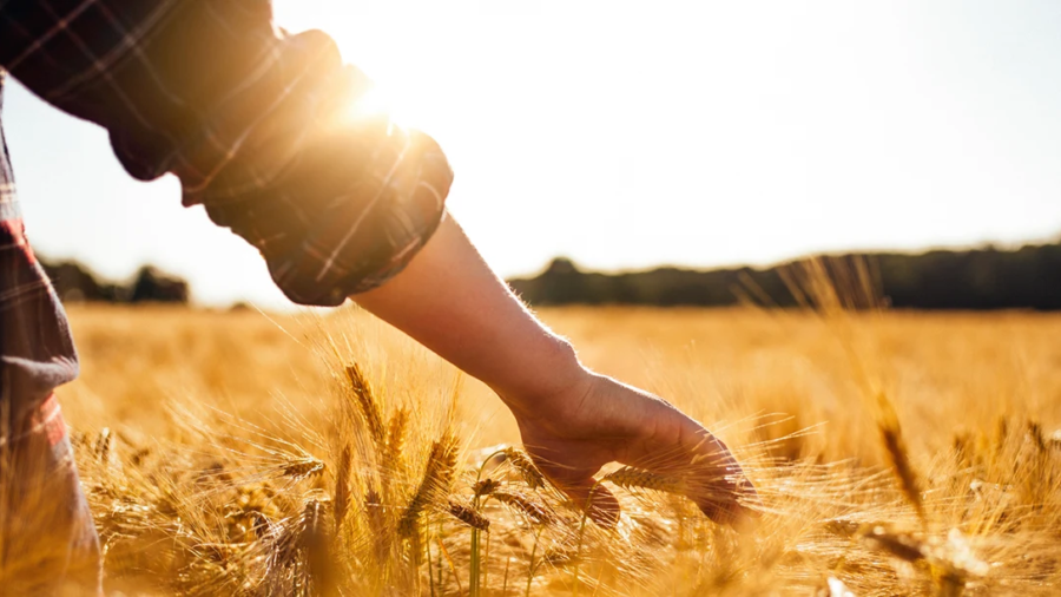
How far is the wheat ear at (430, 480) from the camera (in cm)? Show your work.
Endpoints: (452, 434), (408, 538)
True size ≈ 12.9 cm
Size in the image = √((452 − 408)² + (538 − 434)²) = 113 px
Focal length ≈ 620 px
Distance from the camera = focal length × true size ÷ size in the image = 620 × 12.9 ÷ 113 = 70.8 cm
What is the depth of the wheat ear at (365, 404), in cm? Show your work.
Endpoints: (350, 364), (385, 444)
True size ≈ 10.3 cm
Size in the image = √((385 − 350)² + (444 − 364)²) = 87 px
Distance from the camera = focal length × true size ÷ size in the image = 620 × 10.3 ÷ 87 = 73.4 cm
